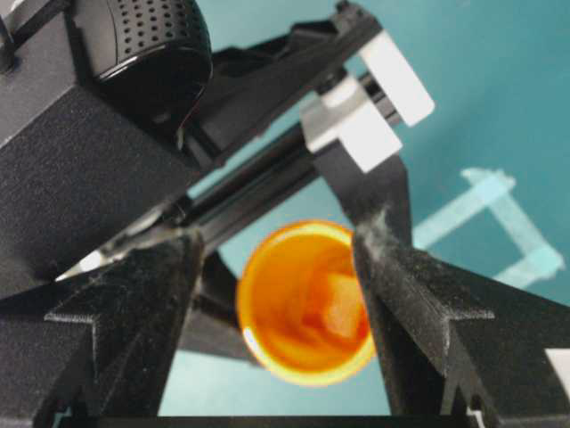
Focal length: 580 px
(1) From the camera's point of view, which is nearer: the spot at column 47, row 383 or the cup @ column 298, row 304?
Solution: the spot at column 47, row 383
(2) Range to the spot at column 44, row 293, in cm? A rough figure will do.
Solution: 10 cm
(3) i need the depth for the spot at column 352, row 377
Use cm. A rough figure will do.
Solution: 30 cm
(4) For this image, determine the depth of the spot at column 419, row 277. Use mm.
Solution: 112 mm
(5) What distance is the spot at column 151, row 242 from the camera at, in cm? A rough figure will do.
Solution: 20 cm
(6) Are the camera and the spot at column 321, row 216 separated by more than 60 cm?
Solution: no
